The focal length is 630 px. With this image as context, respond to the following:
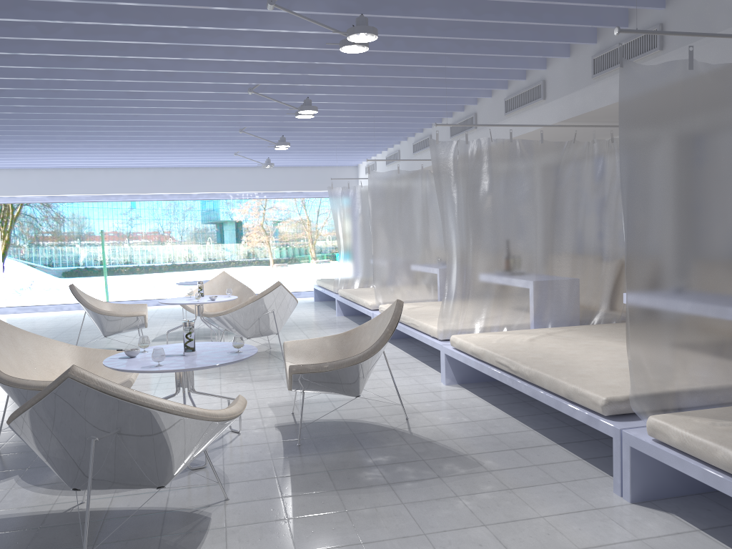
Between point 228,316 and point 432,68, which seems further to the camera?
point 228,316

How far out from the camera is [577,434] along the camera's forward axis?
3575mm

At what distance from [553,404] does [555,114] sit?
8.83 feet

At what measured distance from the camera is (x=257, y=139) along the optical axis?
841 centimetres

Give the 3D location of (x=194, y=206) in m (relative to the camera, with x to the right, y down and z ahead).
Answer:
(-3.54, -1.39, 13.04)

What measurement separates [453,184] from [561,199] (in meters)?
0.94

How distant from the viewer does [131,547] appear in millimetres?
2426

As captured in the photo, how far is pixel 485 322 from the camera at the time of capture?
489 centimetres

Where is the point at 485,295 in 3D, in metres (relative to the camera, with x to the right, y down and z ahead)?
(0.93, 0.16, 4.91)

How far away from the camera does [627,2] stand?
3.72 m

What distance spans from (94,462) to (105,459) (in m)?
0.05

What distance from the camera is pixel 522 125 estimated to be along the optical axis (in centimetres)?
491

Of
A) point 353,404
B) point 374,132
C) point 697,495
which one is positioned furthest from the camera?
point 374,132

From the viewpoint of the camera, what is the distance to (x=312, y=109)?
17.8 feet

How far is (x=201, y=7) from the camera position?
11.6 ft

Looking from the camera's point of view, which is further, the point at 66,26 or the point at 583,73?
the point at 583,73

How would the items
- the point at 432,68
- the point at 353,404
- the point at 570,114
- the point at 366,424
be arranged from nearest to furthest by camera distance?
1. the point at 366,424
2. the point at 353,404
3. the point at 570,114
4. the point at 432,68

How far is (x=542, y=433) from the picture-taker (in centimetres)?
362

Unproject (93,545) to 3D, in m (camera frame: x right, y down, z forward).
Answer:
(-1.06, 1.05, 2.46)

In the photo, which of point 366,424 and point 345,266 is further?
point 345,266

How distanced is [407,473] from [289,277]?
1068cm

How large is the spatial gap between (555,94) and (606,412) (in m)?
3.02

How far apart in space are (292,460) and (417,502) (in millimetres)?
831
